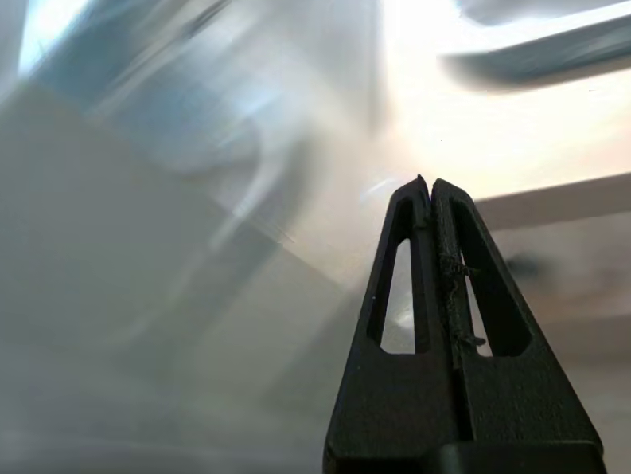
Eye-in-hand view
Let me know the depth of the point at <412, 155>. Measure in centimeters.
55.4 centimeters
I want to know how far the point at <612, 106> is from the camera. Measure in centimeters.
45.5 centimeters
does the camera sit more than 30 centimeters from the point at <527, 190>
yes
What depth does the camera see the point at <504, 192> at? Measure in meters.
0.478 meters
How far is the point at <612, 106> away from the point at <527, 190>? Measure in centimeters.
11.4 centimeters
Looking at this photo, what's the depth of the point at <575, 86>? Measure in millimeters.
483 millimeters
